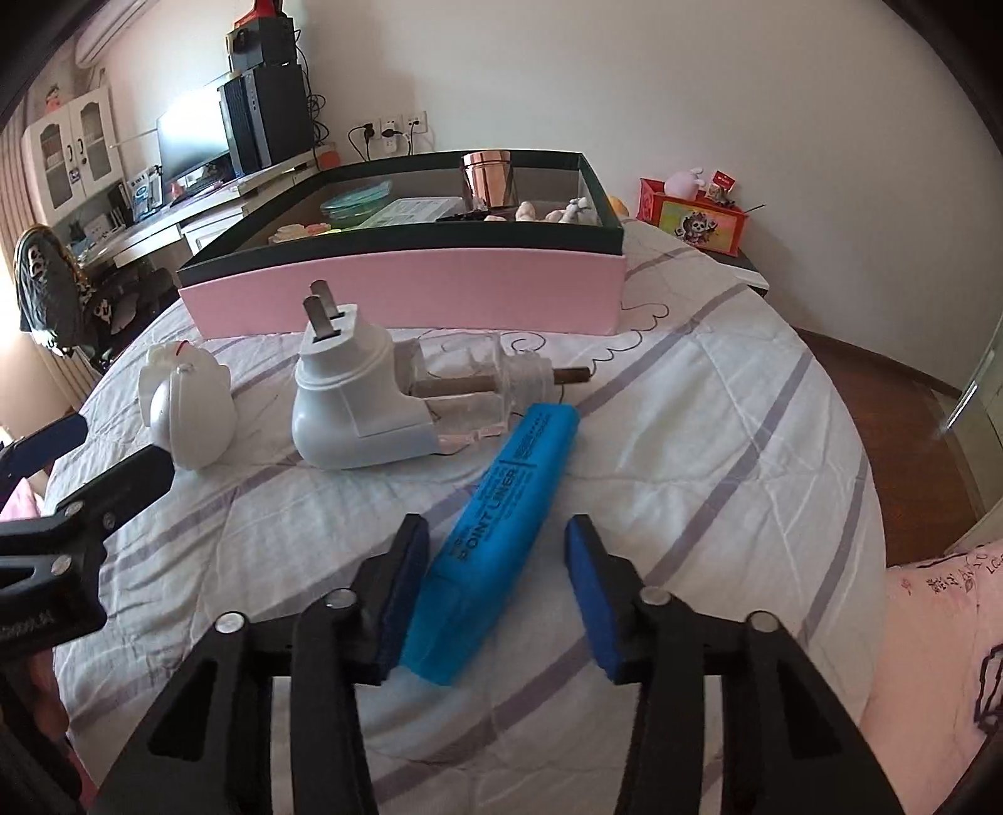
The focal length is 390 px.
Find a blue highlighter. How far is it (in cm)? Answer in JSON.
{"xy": [468, 584], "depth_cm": 9.8}
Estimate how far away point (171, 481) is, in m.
0.104
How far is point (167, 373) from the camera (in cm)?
12.8
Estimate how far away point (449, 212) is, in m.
0.239
